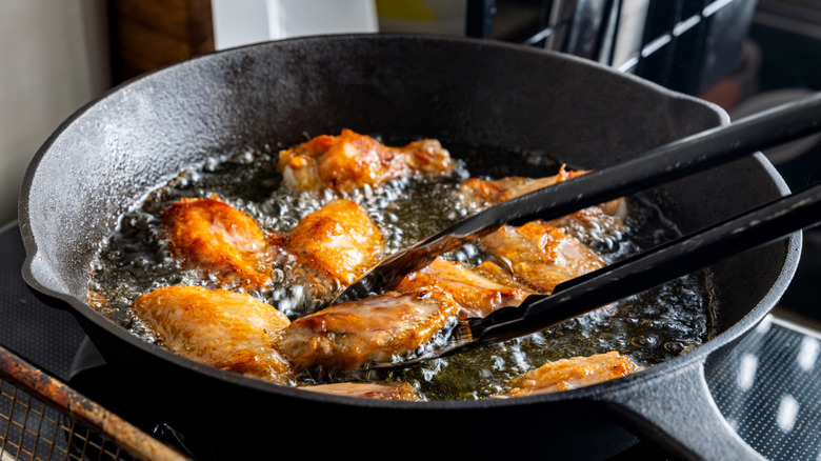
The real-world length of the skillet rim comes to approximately 11.4 in.
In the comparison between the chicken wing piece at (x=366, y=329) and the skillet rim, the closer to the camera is the skillet rim.
